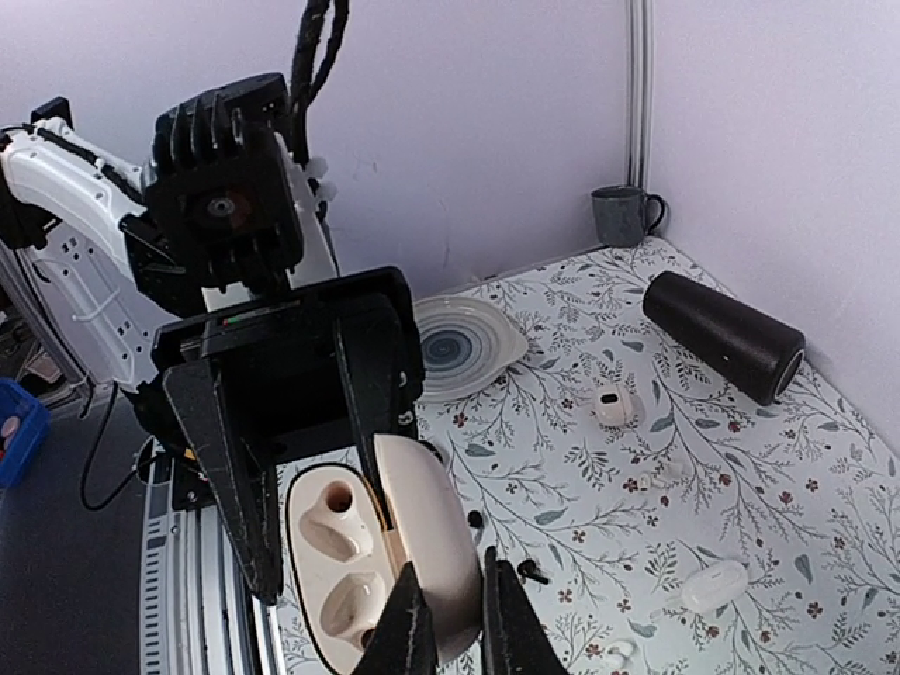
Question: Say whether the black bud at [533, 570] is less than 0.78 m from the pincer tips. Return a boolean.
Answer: true

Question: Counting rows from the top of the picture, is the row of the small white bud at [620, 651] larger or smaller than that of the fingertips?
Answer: The row number is larger for the small white bud at [620, 651].

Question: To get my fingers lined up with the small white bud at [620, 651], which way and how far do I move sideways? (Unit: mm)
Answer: Best guess: 143 mm to the right.

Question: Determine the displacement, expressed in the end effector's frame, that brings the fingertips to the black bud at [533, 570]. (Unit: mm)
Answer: Move the gripper 74 mm to the right, 276 mm down and 206 mm forward.

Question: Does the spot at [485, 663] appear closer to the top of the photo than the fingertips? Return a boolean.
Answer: False.

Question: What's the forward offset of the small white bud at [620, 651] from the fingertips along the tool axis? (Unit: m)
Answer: Estimated 0.121 m.

